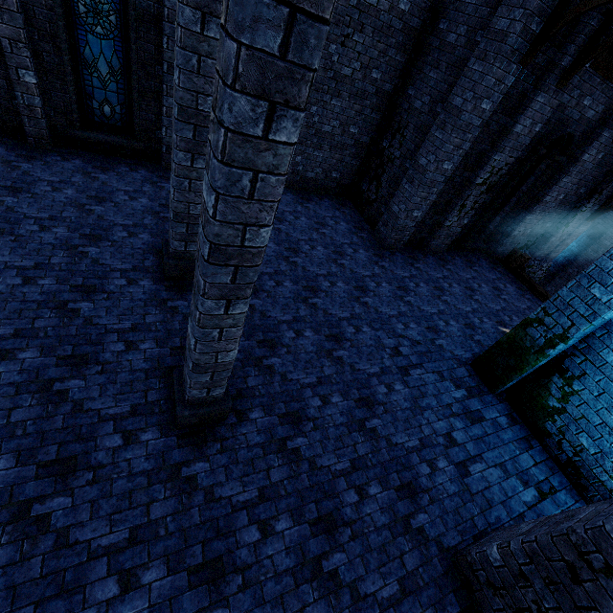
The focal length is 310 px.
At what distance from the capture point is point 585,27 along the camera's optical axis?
22.4 ft

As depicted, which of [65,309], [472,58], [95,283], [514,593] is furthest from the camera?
[472,58]

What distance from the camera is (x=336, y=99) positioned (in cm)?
928

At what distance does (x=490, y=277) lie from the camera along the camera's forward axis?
11.4 m

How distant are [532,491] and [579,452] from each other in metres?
1.26

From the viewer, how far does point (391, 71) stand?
30.2ft

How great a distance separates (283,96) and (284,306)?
5135mm

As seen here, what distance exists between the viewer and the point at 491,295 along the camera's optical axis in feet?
34.2

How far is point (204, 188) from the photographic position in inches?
91.0

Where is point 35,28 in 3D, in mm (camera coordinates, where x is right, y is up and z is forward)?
(-5707, 5869, 6465)

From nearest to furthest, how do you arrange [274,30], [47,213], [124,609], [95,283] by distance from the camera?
[274,30] < [124,609] < [95,283] < [47,213]

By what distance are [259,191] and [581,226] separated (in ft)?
55.3

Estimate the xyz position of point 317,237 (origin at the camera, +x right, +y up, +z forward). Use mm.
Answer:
(334, 2103, 9281)

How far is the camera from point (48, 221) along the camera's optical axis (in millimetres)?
6184

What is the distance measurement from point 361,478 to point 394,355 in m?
2.87

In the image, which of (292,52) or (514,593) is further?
(514,593)

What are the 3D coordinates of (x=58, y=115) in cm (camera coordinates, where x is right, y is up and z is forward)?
(-615, 475, 761)

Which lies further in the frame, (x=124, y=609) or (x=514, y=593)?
(x=514, y=593)

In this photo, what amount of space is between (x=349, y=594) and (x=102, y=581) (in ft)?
8.98

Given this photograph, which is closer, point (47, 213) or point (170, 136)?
point (47, 213)

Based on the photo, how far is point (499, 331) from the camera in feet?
29.4

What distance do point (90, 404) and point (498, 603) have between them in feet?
19.0

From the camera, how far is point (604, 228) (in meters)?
16.7
